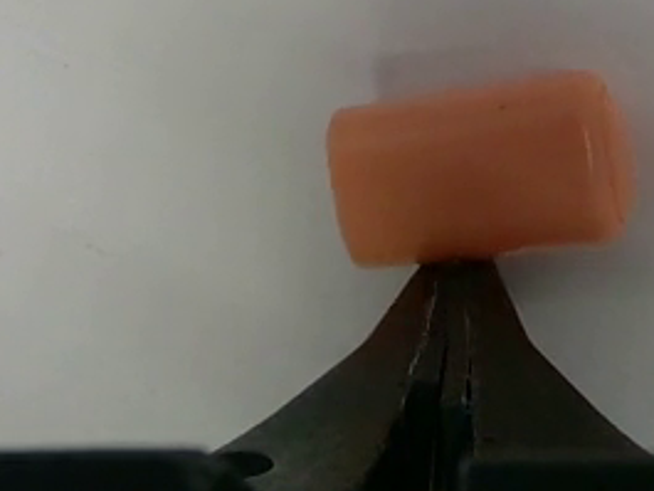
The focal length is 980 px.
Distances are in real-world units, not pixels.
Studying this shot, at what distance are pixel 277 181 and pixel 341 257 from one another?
0.016 m

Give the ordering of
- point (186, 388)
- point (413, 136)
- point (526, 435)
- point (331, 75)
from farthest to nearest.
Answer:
1. point (186, 388)
2. point (331, 75)
3. point (413, 136)
4. point (526, 435)

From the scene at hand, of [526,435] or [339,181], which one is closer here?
[526,435]

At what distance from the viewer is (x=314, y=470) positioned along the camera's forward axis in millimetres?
75

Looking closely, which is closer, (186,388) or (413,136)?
(413,136)

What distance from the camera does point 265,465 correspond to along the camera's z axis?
0.253 feet

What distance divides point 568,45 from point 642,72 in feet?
0.036

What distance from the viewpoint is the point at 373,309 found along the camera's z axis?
15.7 centimetres

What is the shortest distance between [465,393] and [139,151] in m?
0.092

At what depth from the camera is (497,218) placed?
0.419 feet

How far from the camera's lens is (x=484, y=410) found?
0.087 meters

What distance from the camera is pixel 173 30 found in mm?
159

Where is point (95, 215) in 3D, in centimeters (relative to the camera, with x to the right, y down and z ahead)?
(-3.9, -0.5, 17.6)

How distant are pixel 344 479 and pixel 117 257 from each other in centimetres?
11.1

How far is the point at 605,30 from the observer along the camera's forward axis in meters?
0.129

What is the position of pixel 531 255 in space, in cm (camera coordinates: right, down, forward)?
(3.0, 0.1, 14.3)

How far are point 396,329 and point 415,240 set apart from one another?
2.4 centimetres

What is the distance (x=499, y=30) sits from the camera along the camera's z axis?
5.34 inches

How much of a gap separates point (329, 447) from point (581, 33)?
76mm

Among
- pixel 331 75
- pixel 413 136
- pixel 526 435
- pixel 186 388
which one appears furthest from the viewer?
pixel 186 388

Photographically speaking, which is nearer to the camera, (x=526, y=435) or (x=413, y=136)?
(x=526, y=435)

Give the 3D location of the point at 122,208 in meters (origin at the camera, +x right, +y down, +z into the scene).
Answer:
(-0.034, -0.007, 0.173)

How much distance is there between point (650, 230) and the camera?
0.134 m
